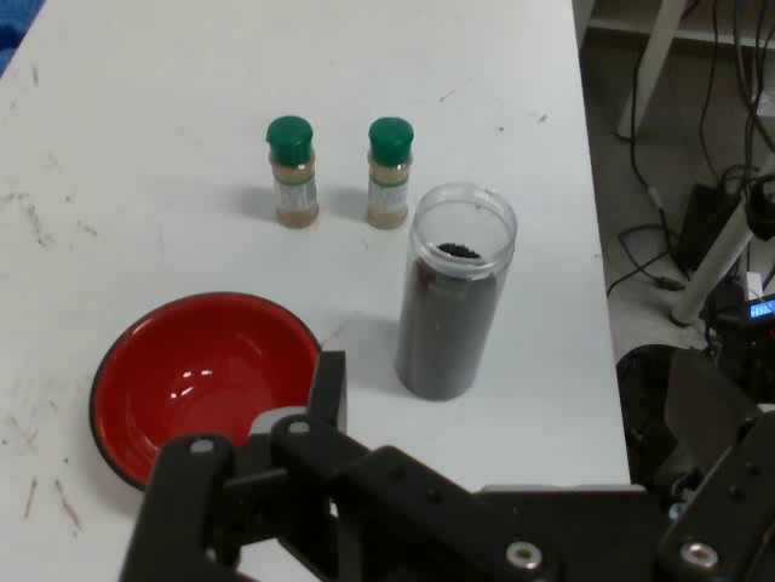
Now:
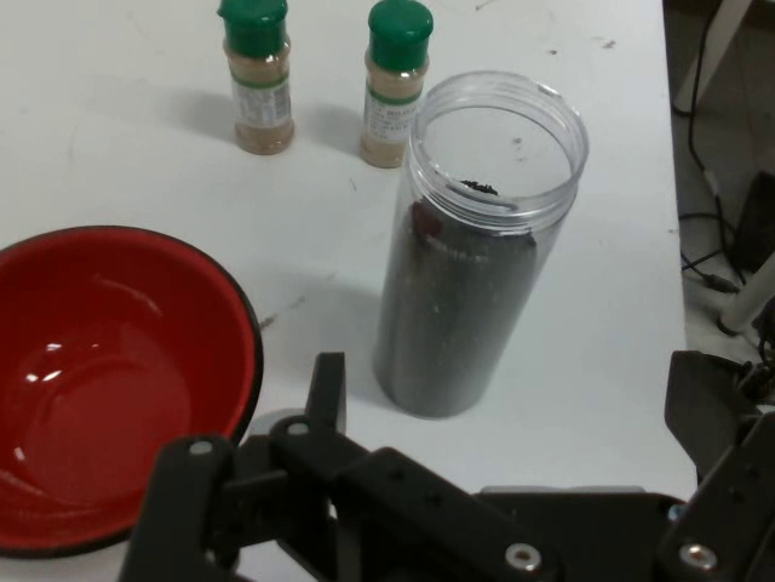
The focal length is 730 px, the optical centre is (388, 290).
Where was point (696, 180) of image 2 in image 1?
[642, 196]
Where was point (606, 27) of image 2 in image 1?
[538, 105]
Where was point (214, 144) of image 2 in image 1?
[263, 224]
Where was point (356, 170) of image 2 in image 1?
[366, 233]
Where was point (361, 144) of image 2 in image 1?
[368, 214]
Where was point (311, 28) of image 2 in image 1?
[320, 128]
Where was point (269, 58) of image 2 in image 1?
[302, 166]
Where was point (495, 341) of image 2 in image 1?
[476, 344]
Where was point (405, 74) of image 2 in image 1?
[397, 167]
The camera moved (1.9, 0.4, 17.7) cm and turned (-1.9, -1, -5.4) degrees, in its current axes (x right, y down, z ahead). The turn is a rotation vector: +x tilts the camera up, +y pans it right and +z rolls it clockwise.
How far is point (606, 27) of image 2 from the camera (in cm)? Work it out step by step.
Match in image 1: (538, 105)
Lens distortion: small
With the camera's turn undone = (538, 105) rotated by (1.9, 1, 5.4) degrees = (571, 94)
Parallax in y = 94 - 27 = 67 px
Pixels from centre = 94 - 290 = -196 px
Depth = (focal length * move down - pixels from centre * move ahead) / parallax = (730 * 0.4 - (-196) * 17.7) / 67 = (292 - (-3469.2)) / 67 = 3761.2 / 67 = 56.1 cm
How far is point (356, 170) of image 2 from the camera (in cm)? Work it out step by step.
Match in image 1: (366, 233)
Lens distortion: small
With the camera's turn undone = (366, 233) rotated by (1.9, 1, 5.4) degrees = (385, 207)
Parallax in y = 207 - 170 = 37 px
Pixels from centre = 207 - 290 = -83 px
Depth = (focal length * move down - pixels from centre * move ahead) / parallax = (730 * 0.4 - (-83) * 17.7) / 37 = (292 - (-1469.1)) / 37 = 1761.1 / 37 = 47.6 cm
